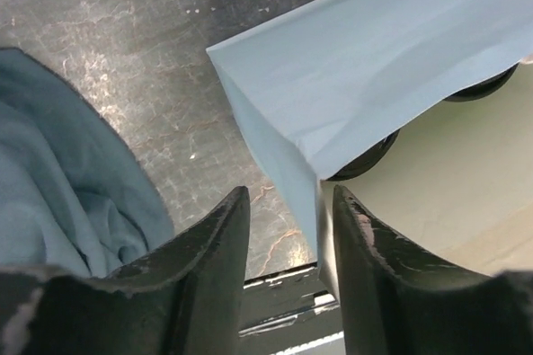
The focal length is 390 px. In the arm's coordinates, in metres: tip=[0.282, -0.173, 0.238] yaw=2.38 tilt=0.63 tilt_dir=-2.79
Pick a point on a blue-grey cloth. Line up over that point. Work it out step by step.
Blue-grey cloth: pixel (32, 192)
Going straight down, the gripper lands at: (215, 88)
Error right in the picture ≈ -0.130 m
Error up in the picture ≈ -0.041 m
Picture right, in the arm's axes = (cos(yaw), sin(yaw)) = (cos(2.38), sin(2.38)) = (-0.724, 0.690)
Picture up, in the arm's axes = (-sin(yaw), cos(yaw)) = (-0.690, -0.724)
Move = error right · picture right + error up · picture up = -0.130 · (-0.724, 0.690) + (-0.041) · (-0.690, -0.724) = (0.122, -0.060) m
New position = tip + move = (0.282, -0.173) + (0.122, -0.060) = (0.404, -0.233) m
Distance to move = √(0.122² + (-0.060)²) = 0.136 m
Lined up to begin with (within 0.02 m)? 0.136 ≥ 0.02, so no
